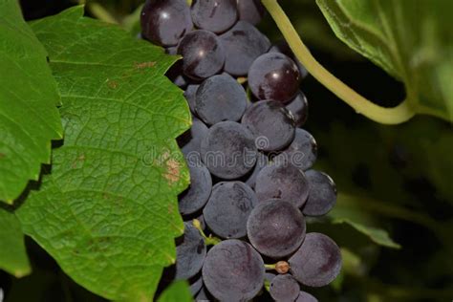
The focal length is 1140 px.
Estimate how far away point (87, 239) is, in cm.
30.2
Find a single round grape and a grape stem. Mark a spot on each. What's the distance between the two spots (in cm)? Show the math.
Single round grape: at (275, 227), depth ≈ 30.8 cm
Grape stem: at (206, 238), depth ≈ 31.8 cm
Gap across the image ≈ 1.9 cm
Depth gap = 31.8 - 30.8 = 1.0 cm
Total distance = √(gap across the image² + depth gap²) = √(1.9² + 1.0²) = 2.1 cm
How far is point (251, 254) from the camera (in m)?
0.308
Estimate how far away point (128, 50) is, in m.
0.340
